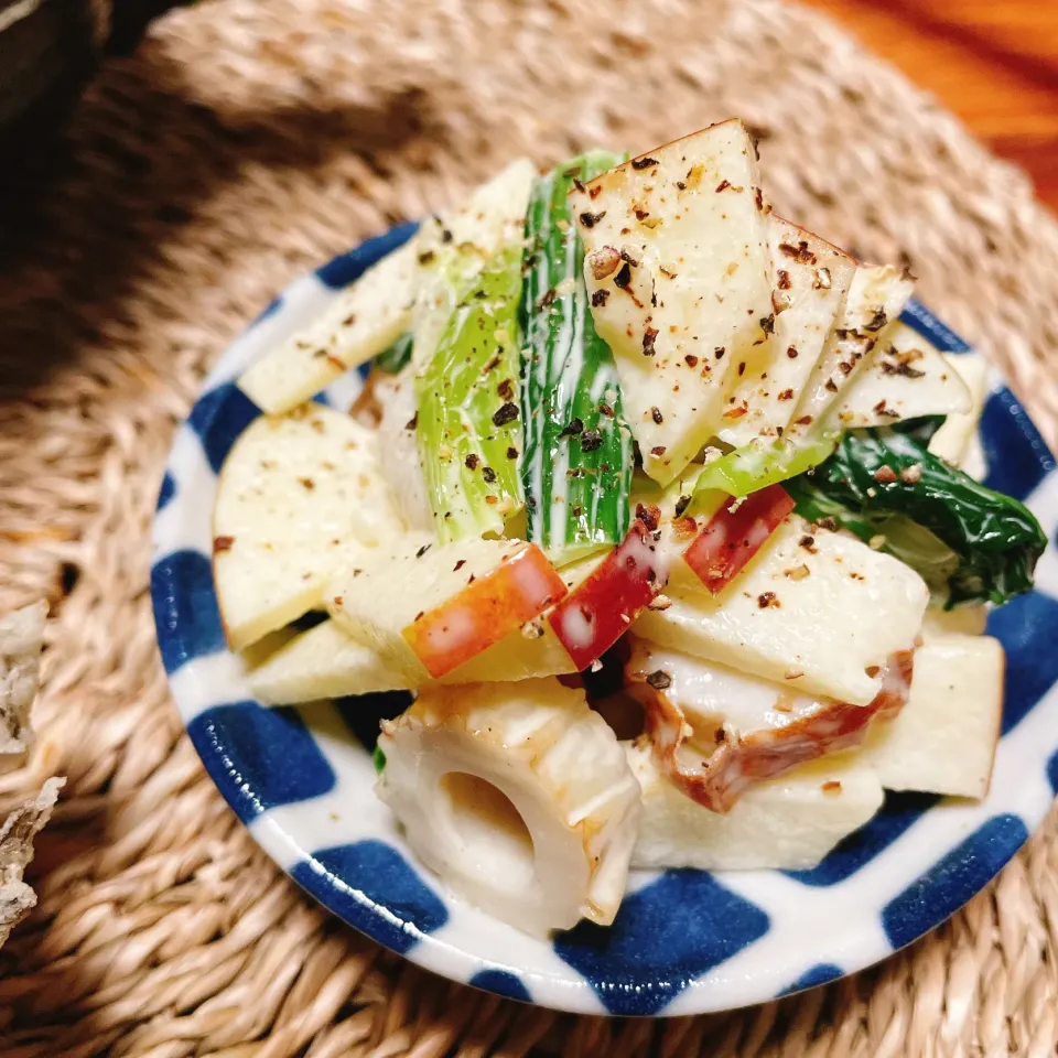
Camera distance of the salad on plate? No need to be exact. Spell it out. Sixteen centimetres
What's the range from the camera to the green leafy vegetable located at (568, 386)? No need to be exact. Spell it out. Seventeen centimetres
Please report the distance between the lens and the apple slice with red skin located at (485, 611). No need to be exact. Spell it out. Fifteen centimetres
